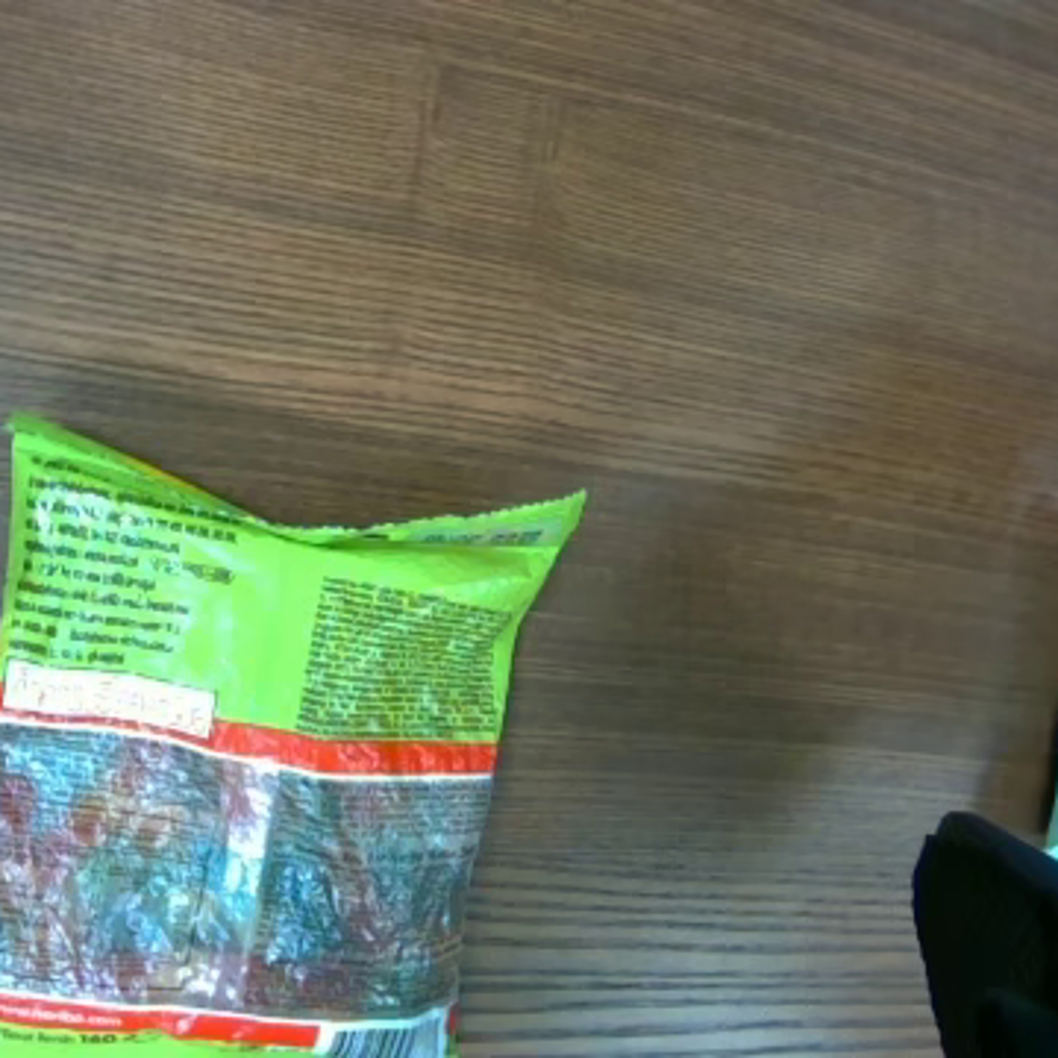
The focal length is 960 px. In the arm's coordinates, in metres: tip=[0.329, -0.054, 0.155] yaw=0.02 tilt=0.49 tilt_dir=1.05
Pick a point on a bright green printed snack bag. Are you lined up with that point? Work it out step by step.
Bright green printed snack bag: at (251, 665)
Going straight down, the gripper lands at: (285, 650)
Offset right in the picture ≈ -0.008 m
Offset up in the picture ≈ -0.003 m
Picture right, in the arm's axes = (cos(yaw), sin(yaw)) = (cos(0.02), sin(0.02)) = (1.000, 0.020)
Picture up, in the arm's axes = (-sin(yaw), cos(yaw)) = (-0.020, 1.000)
Move = offset right · picture right + offset up · picture up = -0.008 · (1.000, 0.020) + (-0.003) · (-0.020, 1.000) = (-0.008, -0.003) m
Goal = tip + move = (0.329, -0.054) + (-0.008, -0.003) = (0.321, -0.057) m
Distance to move = √((-0.008)² + (-0.003)²) = 0.009 m
Lined up (within 0.02 m)? 0.009 < 0.02, so yes
